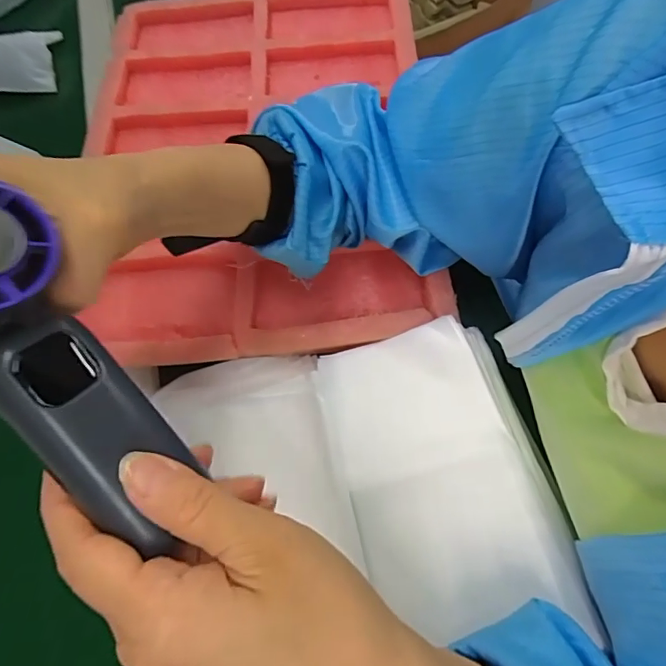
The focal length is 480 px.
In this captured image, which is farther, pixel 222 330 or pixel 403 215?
pixel 222 330

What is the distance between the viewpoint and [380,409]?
352mm

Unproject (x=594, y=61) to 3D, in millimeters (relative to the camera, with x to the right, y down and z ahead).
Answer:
(117, -121, 193)

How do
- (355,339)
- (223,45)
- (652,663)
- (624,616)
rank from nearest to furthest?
(652,663)
(624,616)
(355,339)
(223,45)

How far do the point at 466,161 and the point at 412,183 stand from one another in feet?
0.145

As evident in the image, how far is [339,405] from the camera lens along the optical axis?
353mm

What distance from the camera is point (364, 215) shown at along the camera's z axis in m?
0.348

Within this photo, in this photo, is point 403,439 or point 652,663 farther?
point 403,439

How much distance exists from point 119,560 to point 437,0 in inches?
50.34

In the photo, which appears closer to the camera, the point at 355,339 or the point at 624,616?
the point at 624,616

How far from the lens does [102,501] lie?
0.187m

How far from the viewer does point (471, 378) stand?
34.9 centimetres

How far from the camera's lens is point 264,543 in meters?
0.181

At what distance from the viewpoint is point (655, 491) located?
0.760 feet

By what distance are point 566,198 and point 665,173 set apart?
2.23 inches

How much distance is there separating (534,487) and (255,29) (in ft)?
1.684

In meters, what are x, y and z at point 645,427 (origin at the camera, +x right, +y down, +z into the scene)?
(0.158, 0.047, 0.241)

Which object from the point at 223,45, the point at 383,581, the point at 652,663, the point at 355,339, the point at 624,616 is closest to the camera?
the point at 652,663

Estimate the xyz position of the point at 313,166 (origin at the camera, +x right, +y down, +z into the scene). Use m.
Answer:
(-0.012, -0.111, 0.305)

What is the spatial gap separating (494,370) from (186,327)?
25.4 centimetres

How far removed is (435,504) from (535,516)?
0.213ft

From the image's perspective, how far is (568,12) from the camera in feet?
0.684

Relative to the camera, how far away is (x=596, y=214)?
8.65 inches
